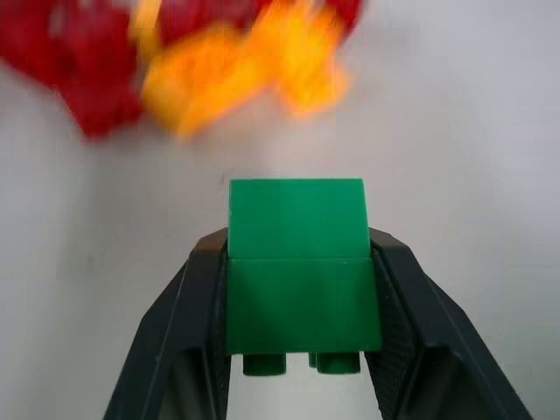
the spot at (251, 268) distance from lens: 8 cm
depth at the spot at (367, 339): 7 cm
the block located at (297, 263) depth estimate: 8 cm
